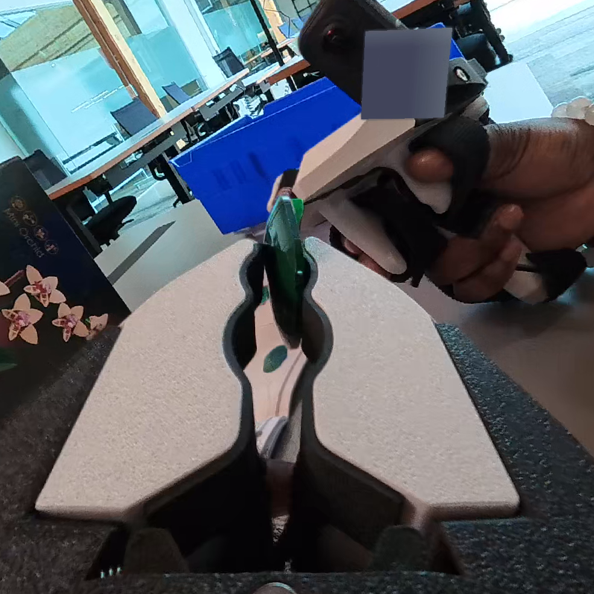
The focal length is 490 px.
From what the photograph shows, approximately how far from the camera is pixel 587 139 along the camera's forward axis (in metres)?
0.222

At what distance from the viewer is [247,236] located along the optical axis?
572 millimetres

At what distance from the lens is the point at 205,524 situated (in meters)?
0.072

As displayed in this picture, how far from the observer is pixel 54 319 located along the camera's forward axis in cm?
37.0

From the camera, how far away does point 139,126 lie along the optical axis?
12.797 feet

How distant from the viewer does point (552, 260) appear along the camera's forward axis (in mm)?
236

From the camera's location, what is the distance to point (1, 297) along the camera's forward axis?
13.26 inches

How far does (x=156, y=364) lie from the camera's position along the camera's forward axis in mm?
86

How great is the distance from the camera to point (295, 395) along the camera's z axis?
28.1 cm
